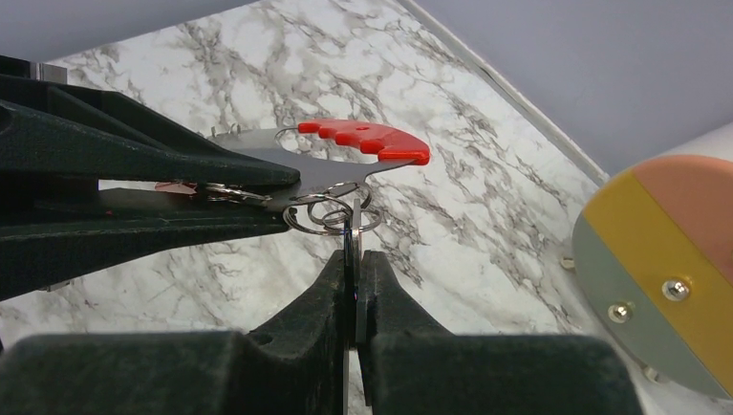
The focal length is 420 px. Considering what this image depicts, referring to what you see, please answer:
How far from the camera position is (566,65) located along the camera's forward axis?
1.931 feet

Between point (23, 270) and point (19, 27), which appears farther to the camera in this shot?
point (19, 27)

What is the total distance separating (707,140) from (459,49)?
43.0cm

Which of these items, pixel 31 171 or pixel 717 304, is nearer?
pixel 31 171

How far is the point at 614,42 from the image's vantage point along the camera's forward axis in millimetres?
517

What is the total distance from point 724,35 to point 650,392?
396 millimetres

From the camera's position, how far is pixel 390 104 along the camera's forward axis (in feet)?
2.05

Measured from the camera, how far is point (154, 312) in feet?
1.42

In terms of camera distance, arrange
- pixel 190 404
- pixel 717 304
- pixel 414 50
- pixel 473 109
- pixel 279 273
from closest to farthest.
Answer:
1. pixel 190 404
2. pixel 717 304
3. pixel 279 273
4. pixel 473 109
5. pixel 414 50

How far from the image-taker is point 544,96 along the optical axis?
64.8 centimetres

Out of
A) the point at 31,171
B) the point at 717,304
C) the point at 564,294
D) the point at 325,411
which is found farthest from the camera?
the point at 564,294

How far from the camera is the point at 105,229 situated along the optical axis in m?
0.11

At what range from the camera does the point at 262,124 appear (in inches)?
22.56

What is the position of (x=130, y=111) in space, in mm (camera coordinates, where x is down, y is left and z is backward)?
(-34, 83, -147)

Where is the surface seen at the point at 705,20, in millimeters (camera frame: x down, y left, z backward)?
(-201, -364, -428)

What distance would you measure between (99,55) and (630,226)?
71.1cm

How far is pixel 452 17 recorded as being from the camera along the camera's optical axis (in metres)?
0.72

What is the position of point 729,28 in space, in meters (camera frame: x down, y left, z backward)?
(-0.187, -0.379, -0.416)

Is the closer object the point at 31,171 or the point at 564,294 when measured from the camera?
the point at 31,171

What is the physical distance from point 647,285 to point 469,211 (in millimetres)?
216

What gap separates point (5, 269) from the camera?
3.92 inches

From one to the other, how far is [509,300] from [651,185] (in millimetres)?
200

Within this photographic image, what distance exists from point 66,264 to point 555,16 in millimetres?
636
